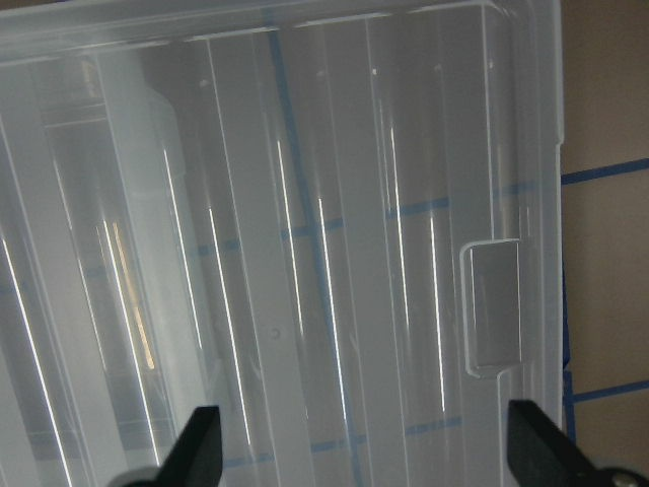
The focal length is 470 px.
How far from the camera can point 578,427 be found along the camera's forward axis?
0.52m

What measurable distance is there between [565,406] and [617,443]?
0.08 metres

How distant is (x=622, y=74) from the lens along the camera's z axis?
1.437 ft

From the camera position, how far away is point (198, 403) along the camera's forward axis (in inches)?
13.84

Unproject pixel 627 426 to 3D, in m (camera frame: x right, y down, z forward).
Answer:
(0.334, 0.204, 0.521)

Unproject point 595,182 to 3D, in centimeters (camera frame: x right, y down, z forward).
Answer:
(26.3, -6.0, 46.0)

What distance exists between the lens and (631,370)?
50.6 cm

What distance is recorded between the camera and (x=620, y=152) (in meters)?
0.45

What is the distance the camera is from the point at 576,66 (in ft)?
1.43

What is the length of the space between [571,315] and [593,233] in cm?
8.7

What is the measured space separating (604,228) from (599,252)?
0.95 inches

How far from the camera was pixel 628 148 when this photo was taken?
0.45m

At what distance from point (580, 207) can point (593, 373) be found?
184mm

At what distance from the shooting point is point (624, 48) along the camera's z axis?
1.420 ft

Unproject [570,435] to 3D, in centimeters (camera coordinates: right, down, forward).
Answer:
(27.0, 21.3, 52.1)

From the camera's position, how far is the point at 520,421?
135mm

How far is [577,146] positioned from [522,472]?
1.312 feet
